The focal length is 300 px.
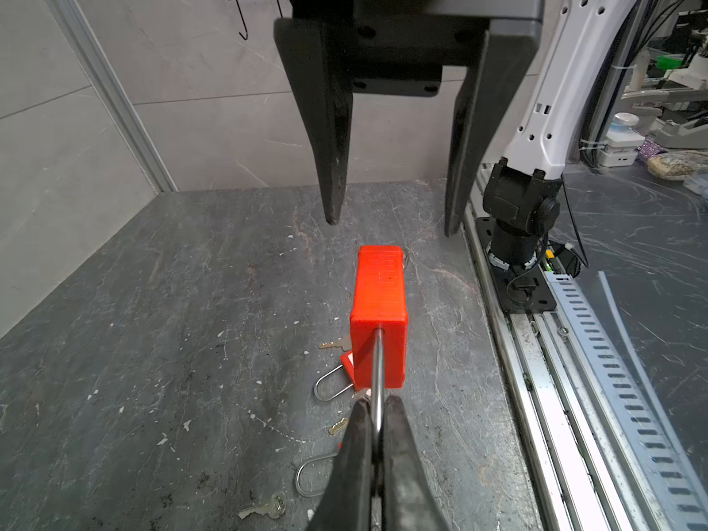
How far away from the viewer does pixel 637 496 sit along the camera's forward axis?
0.799 feet

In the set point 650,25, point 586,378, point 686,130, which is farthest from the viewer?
point 686,130

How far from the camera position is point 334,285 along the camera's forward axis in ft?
1.542

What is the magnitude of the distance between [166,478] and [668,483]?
46.2 cm

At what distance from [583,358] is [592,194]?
36.6 cm

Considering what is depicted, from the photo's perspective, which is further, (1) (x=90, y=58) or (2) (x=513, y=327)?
(1) (x=90, y=58)

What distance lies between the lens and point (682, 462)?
252 millimetres

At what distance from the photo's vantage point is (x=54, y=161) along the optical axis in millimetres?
578

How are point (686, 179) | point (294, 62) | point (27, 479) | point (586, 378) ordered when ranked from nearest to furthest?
point (294, 62) → point (586, 378) → point (27, 479) → point (686, 179)

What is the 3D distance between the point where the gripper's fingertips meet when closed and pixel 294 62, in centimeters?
12.4

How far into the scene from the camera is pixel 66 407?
39.0 centimetres

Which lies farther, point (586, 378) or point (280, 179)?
point (280, 179)

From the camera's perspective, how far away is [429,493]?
6.5cm

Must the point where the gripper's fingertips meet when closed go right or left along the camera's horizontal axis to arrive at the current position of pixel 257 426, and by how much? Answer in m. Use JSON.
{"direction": "left", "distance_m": 0.109}

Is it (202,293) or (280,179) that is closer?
(202,293)

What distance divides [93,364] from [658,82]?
1.529m

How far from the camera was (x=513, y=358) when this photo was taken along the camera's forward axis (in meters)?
0.344

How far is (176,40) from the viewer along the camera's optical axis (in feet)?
2.016

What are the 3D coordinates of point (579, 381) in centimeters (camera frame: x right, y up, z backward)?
(24.7, -11.8, -31.2)

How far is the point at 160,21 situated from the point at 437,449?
32.66 inches

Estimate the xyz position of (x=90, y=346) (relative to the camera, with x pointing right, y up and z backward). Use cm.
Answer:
(-36.3, -10.4, -45.2)

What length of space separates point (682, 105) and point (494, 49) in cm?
119.1

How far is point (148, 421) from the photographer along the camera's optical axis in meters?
0.362

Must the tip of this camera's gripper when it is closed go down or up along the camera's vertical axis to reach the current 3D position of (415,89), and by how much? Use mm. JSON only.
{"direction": "up", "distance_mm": 137}

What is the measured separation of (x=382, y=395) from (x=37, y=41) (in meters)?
0.835

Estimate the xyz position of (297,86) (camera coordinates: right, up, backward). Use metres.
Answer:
(-0.022, 0.067, -0.117)

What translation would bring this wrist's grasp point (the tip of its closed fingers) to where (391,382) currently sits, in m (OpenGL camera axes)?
(0.008, 0.003, -0.025)
